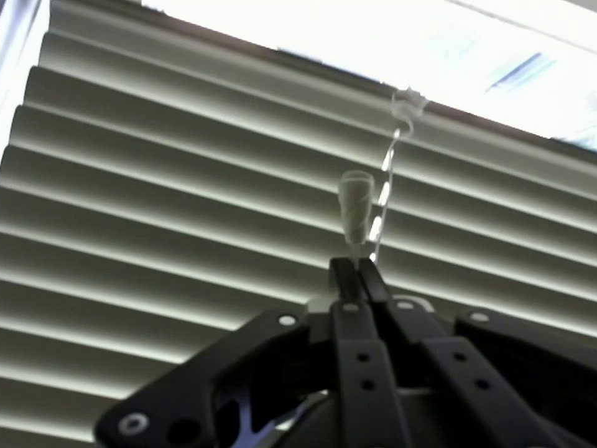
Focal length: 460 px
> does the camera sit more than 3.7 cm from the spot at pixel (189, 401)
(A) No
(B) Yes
B
